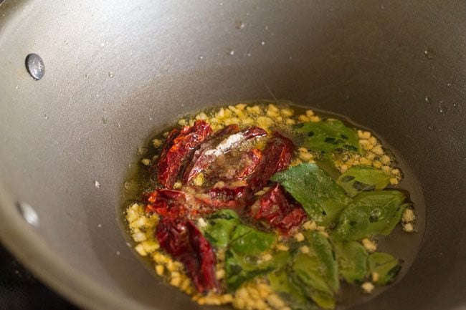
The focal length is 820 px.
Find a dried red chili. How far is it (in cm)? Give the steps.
Location: (220, 147)
Endpoints: (184, 173), (257, 127)
Size in pixels = sqrt((257 - 184)**2 + (173 - 127)**2) = 86 px
True size ~ 4.3 cm
Depth = focal length * true size / size in pixels = 820 * 4.3 / 86 = 41.0 cm
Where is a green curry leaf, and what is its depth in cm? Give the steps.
Location: (313, 191)
Endpoints: (284, 170), (339, 211)
Size in pixels = sqrt((339 - 284)**2 + (211 - 170)**2) = 69 px
True size ~ 3.2 cm
Depth = focal length * true size / size in pixels = 820 * 3.2 / 69 = 38.0 cm
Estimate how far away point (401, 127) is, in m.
0.423
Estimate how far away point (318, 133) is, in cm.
42.1
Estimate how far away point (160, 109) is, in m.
0.423
